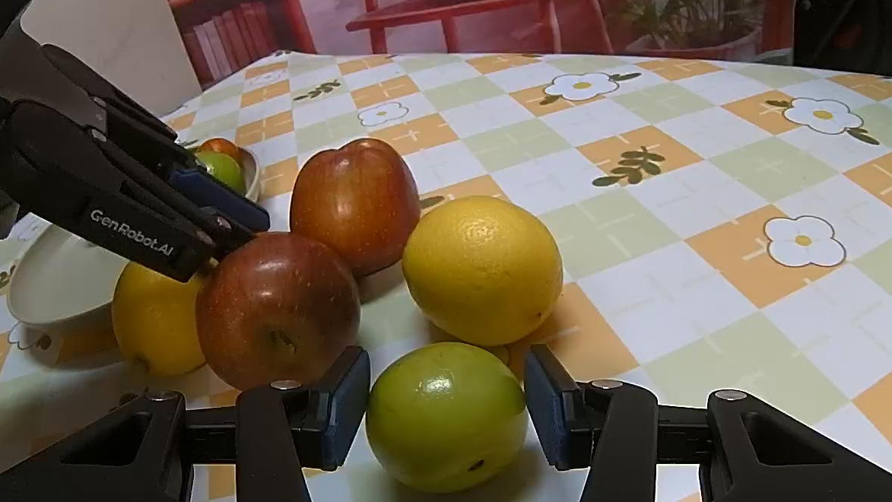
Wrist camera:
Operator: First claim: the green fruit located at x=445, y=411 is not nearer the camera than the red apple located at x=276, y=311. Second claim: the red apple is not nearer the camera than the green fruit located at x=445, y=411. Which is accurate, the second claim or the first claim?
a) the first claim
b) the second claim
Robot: b)
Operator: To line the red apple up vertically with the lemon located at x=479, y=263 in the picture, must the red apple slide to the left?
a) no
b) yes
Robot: a)
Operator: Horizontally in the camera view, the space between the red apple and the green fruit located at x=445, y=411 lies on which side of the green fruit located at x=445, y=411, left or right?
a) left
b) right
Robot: a)
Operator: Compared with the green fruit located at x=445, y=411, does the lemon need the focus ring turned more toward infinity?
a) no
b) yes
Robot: b)
